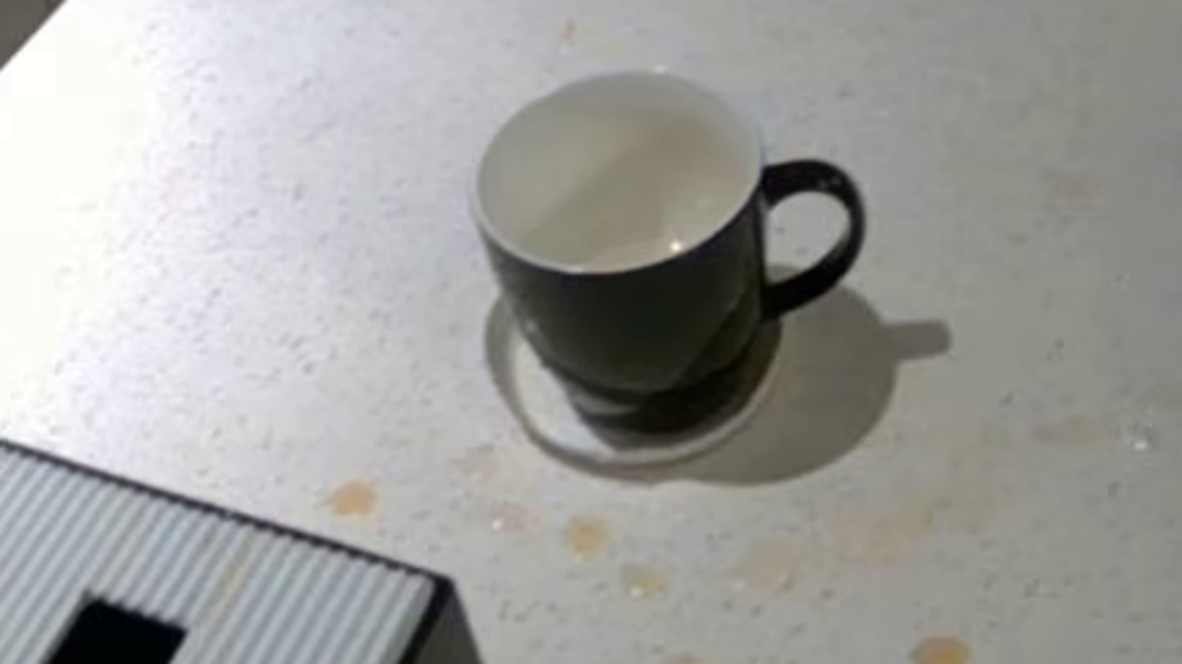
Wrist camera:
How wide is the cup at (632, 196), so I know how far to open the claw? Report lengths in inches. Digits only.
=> 4.1
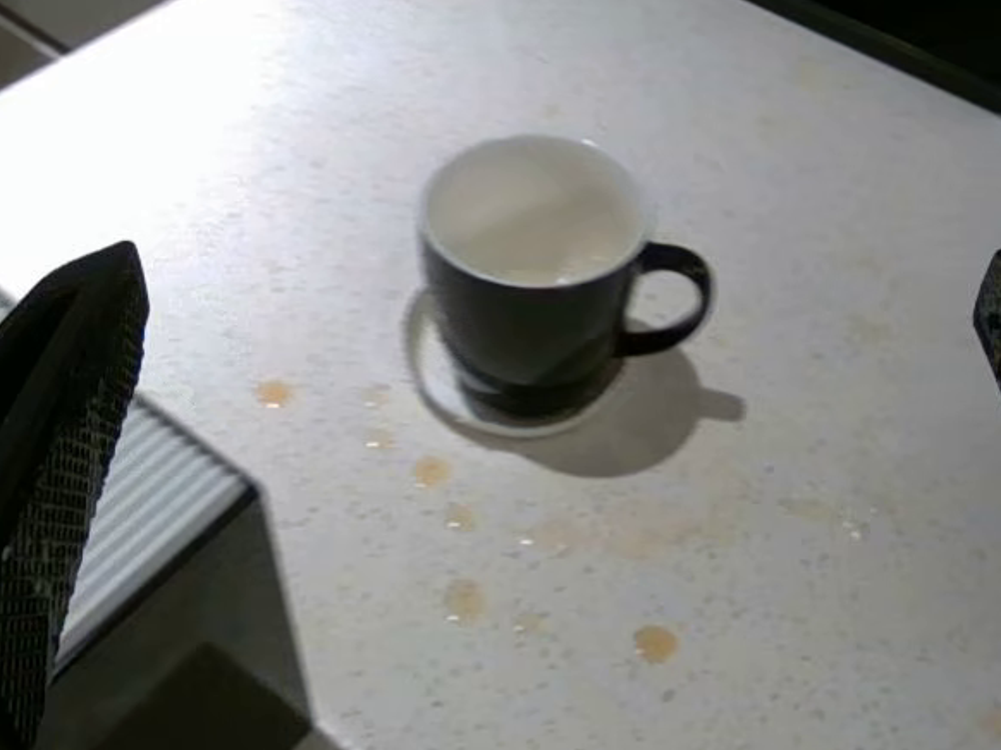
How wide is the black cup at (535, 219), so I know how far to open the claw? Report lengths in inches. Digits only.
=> 3.8
